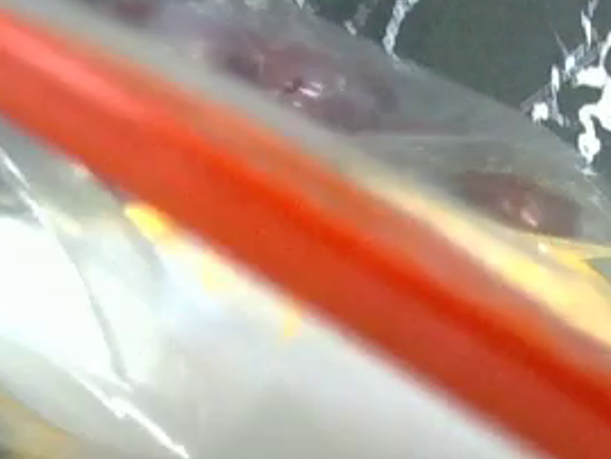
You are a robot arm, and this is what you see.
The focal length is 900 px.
(1) Tell me the distance from the camera to pixel (591, 167). [meters]
Solution: 0.204 m
(2) What is the distance between the camera and pixel (296, 112) in meters?
Solution: 0.212 m
(3) What's the distance to pixel (516, 89) from the camera position in meters?
Solution: 0.211 m
(4) Please report the distance between the lens and pixel (444, 71). [meters]
Solution: 0.214 m
(5) Give the depth of pixel (469, 157) relative to the camera. [meters]
Solution: 0.206 m
(6) is the camera less than 0.11 m away from pixel (469, 57)
Solution: no
(7) how far is it pixel (296, 112) to pixel (591, 167)
[meters]
Solution: 0.069 m
